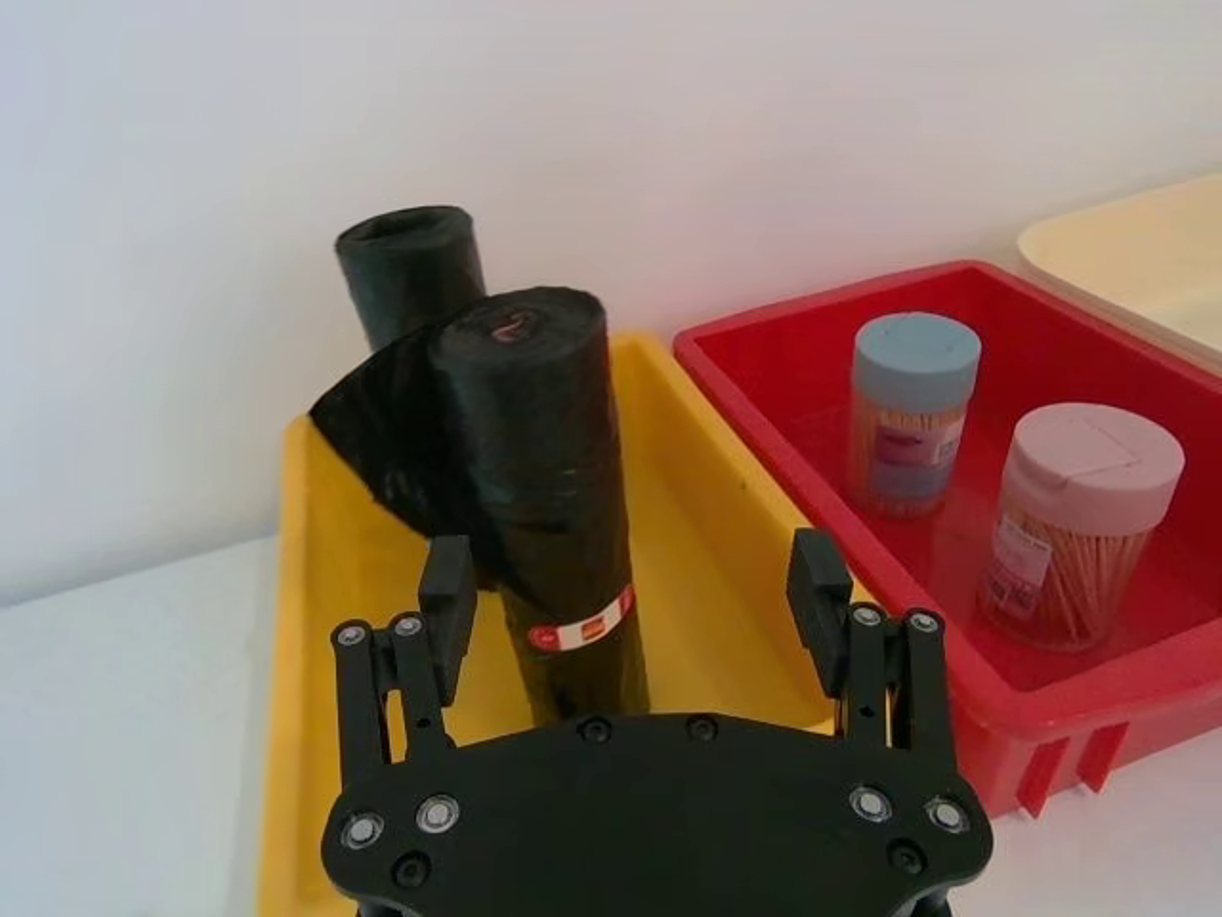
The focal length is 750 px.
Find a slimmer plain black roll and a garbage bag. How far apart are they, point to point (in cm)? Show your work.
Slimmer plain black roll: at (409, 270), depth ≈ 25.0 cm
Garbage bag: at (545, 459), depth ≈ 18.4 cm
Difference in the image plane ≈ 8.1 cm
Depth difference = 25.0 - 18.4 = 6.6 cm
Straight-line distance = √(difference in the image plane² + depth difference²) = √(8.1² + 6.6²) = 10.4 cm
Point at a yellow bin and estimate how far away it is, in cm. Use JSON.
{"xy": [316, 650], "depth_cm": 25.1}
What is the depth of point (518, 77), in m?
0.313
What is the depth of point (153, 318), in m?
0.323
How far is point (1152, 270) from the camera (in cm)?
44.8
